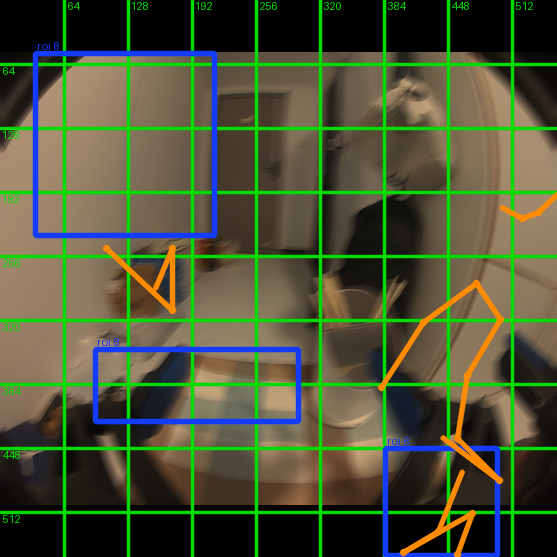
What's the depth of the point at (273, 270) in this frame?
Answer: 2.016 meters
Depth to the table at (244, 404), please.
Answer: 0.298 meters
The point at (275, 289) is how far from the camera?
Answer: 1.645 meters
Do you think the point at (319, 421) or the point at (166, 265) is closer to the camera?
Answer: the point at (319, 421)
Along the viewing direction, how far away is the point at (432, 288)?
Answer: 0.402 meters
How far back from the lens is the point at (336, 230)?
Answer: 1.317 meters
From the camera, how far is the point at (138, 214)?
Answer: 1.129 meters
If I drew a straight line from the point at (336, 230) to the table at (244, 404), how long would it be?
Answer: 1.241 meters
